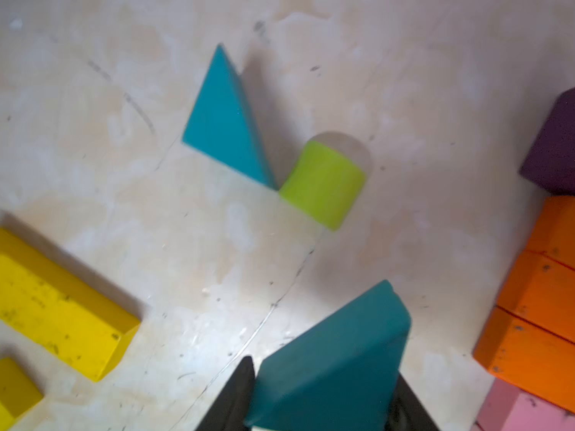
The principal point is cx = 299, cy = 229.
Along the camera axes (x forward, y left, z up), how far is the teal triangle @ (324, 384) from the camera in each direction? Give signed values in m.

(0.073, -0.006, -0.041)

Give the position of the yellow bar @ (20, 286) in the camera frame (x forward, y left, z up), in m.

(0.125, 0.138, -0.027)

What is the position of the lime-green rounded wooden stub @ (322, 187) in m, measured from the camera along the axes x forward, y left, z up?

(0.118, -0.008, 0.017)

